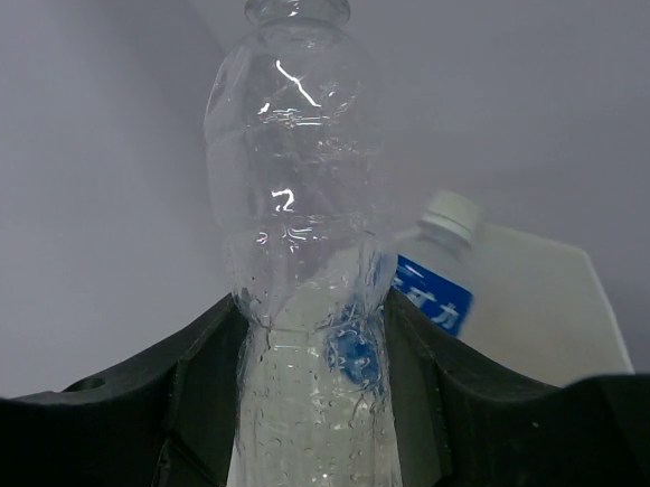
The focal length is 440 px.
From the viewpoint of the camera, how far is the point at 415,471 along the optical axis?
3.55 inches

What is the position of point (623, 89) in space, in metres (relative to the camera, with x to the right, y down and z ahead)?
(0.179, -0.092, 0.258)

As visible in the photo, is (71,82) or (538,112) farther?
(71,82)

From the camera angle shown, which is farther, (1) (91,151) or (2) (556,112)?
(1) (91,151)

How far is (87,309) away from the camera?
0.488 m

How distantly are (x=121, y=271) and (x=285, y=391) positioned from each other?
42.4cm

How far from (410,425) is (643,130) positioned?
0.270 meters

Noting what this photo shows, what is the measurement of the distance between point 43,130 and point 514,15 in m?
0.439

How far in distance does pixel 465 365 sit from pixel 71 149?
19.33 inches

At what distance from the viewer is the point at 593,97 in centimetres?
27.5

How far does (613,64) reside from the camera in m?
0.253

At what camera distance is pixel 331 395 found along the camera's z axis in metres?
0.140

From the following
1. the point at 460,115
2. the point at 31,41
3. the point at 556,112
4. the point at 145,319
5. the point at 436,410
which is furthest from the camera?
the point at 145,319

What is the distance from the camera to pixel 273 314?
0.479 ft

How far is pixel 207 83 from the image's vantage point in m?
0.528

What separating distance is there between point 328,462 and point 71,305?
0.438 m

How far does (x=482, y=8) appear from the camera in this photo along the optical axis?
28.8cm

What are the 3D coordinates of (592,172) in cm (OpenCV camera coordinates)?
(19.1, -5.0, 31.0)

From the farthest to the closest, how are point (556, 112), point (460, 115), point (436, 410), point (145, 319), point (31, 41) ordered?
point (145, 319)
point (31, 41)
point (460, 115)
point (556, 112)
point (436, 410)

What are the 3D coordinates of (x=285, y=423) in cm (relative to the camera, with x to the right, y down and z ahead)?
(-1.2, 5.6, 13.6)

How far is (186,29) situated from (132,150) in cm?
15.3

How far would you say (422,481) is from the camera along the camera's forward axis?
0.270ft

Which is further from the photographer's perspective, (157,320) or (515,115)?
(157,320)
